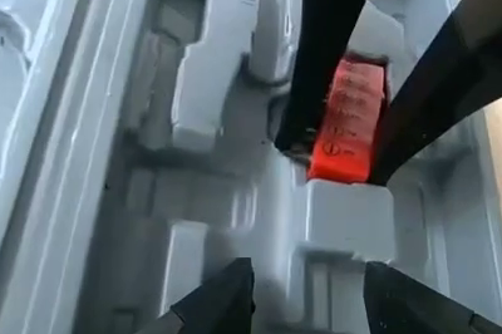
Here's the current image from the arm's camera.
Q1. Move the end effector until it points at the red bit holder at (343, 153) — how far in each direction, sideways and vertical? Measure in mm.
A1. Move 10 mm right and 31 mm up.

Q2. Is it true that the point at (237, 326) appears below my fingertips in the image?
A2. Yes.

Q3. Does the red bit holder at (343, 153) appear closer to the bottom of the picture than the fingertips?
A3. No.

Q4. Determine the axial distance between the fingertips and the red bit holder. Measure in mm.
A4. About 11 mm along the axis.

